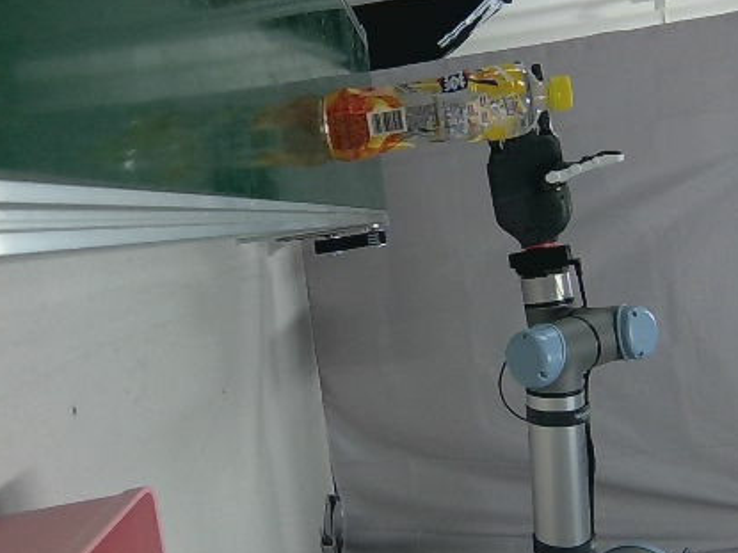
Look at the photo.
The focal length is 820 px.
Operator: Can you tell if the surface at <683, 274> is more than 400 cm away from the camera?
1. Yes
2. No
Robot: 2
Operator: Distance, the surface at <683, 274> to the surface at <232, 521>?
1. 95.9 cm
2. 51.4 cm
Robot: 1
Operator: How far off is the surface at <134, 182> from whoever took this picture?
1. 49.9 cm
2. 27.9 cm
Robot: 2
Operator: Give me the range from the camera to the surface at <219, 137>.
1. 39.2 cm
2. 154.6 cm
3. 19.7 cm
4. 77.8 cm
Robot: 1
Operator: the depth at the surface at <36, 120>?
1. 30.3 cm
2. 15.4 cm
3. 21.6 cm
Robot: 3
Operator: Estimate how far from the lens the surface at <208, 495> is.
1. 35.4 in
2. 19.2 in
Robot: 1
